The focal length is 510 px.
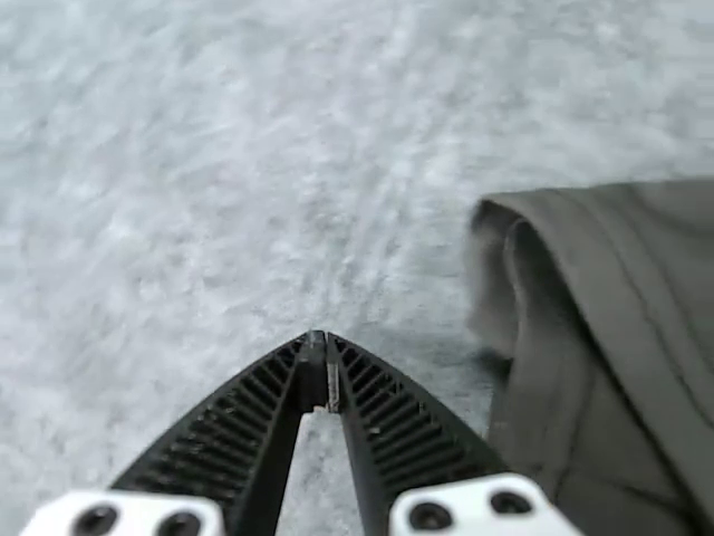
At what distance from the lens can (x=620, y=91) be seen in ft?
0.396

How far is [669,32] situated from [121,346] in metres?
0.161

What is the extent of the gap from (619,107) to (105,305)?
144 millimetres

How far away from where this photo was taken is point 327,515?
0.131 meters

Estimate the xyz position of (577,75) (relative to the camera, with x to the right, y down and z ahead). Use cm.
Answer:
(5.6, -4.5, 12.3)

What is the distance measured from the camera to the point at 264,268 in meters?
0.137

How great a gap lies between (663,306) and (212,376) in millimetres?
110

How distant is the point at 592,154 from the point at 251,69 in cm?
9.0

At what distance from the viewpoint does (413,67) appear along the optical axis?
5.13 inches

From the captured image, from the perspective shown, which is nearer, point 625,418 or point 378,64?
point 625,418

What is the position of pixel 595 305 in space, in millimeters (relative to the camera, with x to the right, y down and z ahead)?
(54, 9, 109)

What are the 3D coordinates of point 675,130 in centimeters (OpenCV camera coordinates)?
(7.7, -3.1, 11.8)

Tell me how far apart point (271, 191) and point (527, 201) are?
0.065m

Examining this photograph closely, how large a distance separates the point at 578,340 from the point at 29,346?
0.487ft

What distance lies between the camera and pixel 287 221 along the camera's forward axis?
13.6 centimetres

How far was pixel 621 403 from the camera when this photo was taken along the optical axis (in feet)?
0.362

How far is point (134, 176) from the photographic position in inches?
5.69

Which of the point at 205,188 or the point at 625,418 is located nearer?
the point at 625,418

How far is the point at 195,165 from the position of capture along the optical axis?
0.464 ft

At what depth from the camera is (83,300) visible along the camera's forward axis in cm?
14.6
